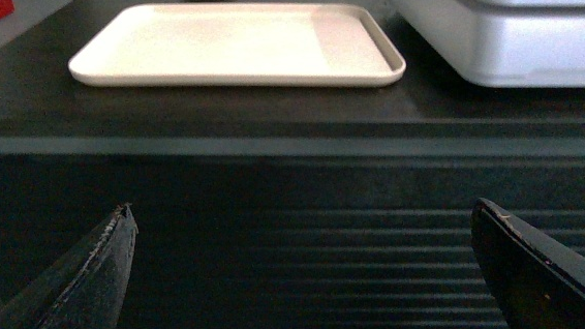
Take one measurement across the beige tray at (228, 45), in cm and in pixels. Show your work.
Actual span ≈ 31.3 cm
Edges: (86, 45), (392, 45)
Span in pixels = 392 - 86 = 306 px
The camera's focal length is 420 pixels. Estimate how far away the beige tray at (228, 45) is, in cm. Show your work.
Depth = focal length · actual span / span in pixels = 420 · 31.3 / 306 = 43.0 cm
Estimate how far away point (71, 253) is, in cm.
8.1
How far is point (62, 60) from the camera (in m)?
0.431
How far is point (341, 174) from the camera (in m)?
0.340
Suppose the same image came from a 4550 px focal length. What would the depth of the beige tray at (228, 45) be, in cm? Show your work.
Depth = focal length · actual span / span in pixels = 4550 · 31.3 / 306 = 465.4 cm
